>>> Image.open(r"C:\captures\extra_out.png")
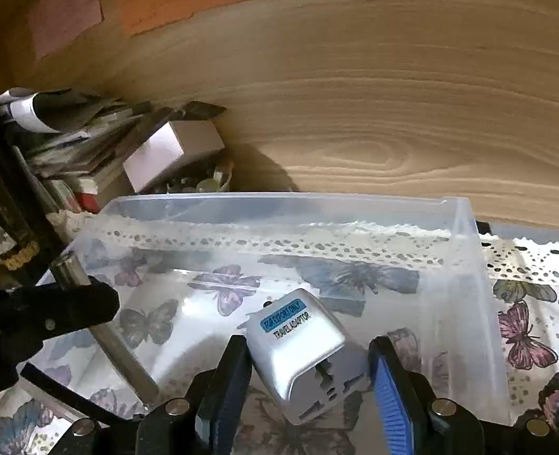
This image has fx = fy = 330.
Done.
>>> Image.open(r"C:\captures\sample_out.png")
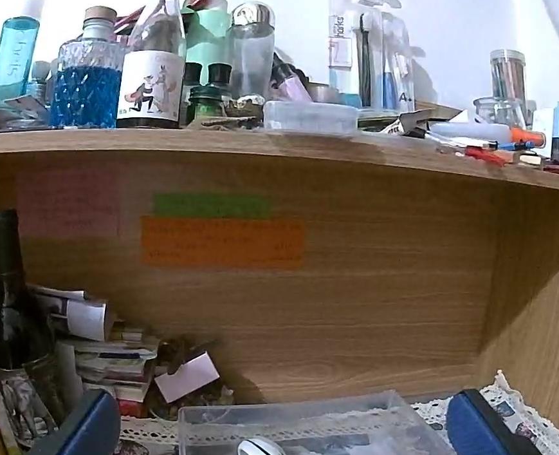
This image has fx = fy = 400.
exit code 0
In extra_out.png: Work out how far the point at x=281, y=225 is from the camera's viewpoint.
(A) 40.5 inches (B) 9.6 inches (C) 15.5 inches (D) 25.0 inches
(B)
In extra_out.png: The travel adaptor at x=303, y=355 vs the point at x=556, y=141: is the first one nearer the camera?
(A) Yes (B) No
(A)
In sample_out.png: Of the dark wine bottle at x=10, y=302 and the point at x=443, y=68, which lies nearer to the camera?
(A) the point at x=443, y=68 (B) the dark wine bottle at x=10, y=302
(B)
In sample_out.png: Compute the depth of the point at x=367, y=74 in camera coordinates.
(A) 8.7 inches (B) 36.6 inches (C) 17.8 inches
(C)
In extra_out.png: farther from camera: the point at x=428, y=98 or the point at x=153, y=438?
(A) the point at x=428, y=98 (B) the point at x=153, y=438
(A)
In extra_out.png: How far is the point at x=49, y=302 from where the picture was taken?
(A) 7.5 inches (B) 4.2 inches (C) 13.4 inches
(B)
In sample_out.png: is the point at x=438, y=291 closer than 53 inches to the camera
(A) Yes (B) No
(A)
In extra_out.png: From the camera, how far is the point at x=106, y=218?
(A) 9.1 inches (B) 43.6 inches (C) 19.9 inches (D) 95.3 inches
(A)
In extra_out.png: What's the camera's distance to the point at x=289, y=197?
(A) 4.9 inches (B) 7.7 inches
(B)
